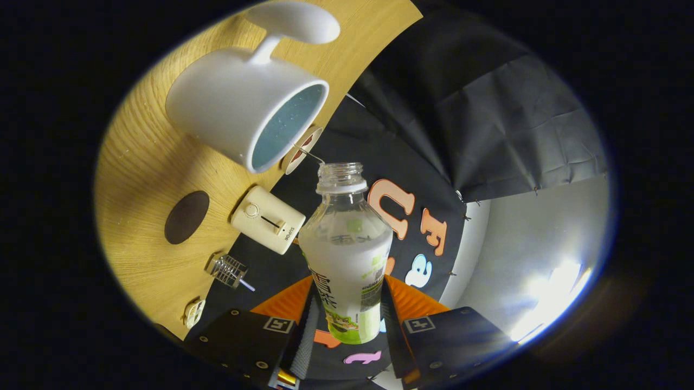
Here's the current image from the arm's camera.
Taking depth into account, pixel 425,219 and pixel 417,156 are 0.486 metres apart.
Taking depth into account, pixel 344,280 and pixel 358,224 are 0.038 metres apart.
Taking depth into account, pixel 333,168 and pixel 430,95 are 0.993 metres apart.
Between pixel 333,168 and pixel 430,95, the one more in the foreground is pixel 333,168.
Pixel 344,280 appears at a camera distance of 0.093 metres.
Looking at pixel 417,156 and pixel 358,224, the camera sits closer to pixel 358,224.
